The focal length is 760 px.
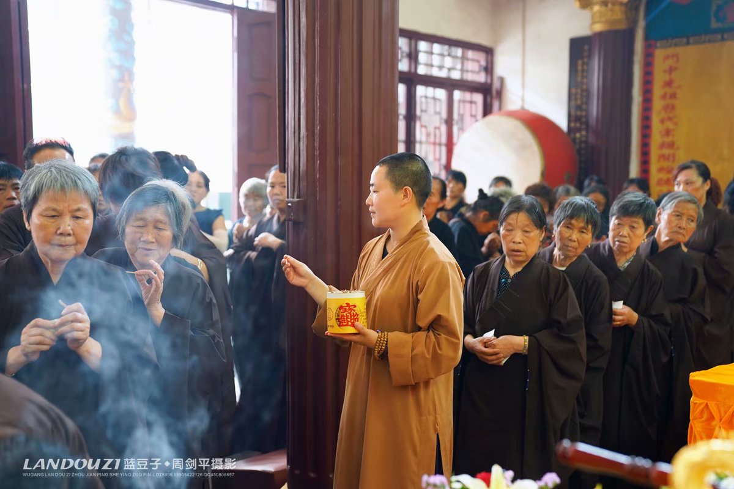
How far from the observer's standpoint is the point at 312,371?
122 inches

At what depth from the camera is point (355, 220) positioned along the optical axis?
9.94 ft

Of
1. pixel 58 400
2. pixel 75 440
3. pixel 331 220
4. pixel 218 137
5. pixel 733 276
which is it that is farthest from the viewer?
pixel 218 137

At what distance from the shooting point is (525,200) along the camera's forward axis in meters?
2.94

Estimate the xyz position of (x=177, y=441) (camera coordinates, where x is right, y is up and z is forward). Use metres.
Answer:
(-0.58, -0.61, 2.33)

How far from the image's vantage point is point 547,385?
115 inches

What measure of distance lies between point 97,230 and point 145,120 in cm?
343

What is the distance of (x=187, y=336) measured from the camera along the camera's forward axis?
2314 mm

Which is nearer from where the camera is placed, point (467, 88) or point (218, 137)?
point (218, 137)

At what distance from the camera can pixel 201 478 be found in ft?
8.06

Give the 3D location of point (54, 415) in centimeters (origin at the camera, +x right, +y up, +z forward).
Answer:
(-50, -27, 121)

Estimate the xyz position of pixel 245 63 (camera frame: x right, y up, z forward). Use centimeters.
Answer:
(-103, 153, 642)

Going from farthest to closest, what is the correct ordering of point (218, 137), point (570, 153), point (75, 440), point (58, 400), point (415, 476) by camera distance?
1. point (570, 153)
2. point (218, 137)
3. point (415, 476)
4. point (58, 400)
5. point (75, 440)

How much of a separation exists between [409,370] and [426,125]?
638 centimetres

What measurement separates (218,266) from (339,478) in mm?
1128

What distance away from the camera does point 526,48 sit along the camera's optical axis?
866 cm

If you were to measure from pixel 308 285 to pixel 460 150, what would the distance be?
237 inches

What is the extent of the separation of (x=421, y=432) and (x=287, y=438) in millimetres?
962

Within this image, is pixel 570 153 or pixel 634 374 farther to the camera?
pixel 570 153

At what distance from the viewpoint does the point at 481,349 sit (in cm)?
287

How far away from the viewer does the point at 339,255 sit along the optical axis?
3.02 metres

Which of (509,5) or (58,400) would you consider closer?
(58,400)

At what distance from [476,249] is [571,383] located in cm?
180
